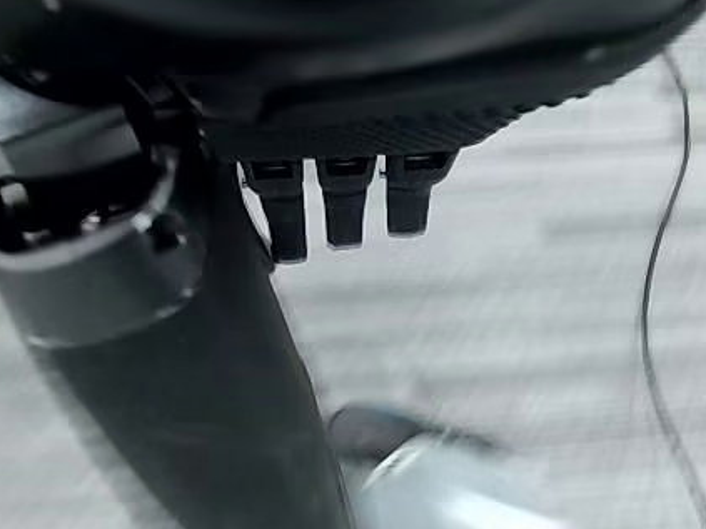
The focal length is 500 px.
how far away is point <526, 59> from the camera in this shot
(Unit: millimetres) 59mm
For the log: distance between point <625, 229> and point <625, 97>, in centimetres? 18.7cm
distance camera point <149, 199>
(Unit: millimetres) 61mm
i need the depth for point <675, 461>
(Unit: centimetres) 62.2cm
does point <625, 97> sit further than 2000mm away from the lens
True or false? False
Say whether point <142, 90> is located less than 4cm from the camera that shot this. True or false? False
